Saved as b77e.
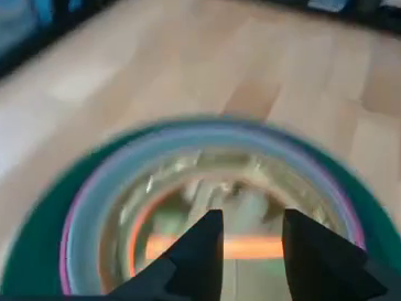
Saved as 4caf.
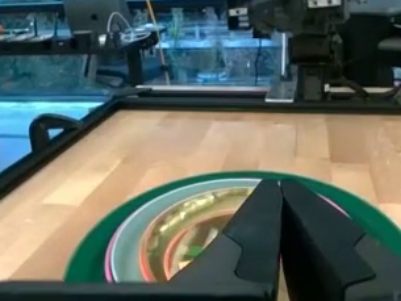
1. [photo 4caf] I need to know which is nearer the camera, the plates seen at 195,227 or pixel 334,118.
plates seen at 195,227
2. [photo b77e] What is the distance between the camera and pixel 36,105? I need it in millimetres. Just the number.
384
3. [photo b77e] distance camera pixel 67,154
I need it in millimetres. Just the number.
336
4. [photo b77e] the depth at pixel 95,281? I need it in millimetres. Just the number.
208
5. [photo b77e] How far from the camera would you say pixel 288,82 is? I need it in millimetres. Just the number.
438
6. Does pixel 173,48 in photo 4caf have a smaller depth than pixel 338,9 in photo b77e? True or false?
false
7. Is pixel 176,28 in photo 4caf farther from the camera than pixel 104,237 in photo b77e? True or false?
true
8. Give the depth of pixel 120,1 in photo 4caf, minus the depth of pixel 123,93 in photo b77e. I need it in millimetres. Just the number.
1558
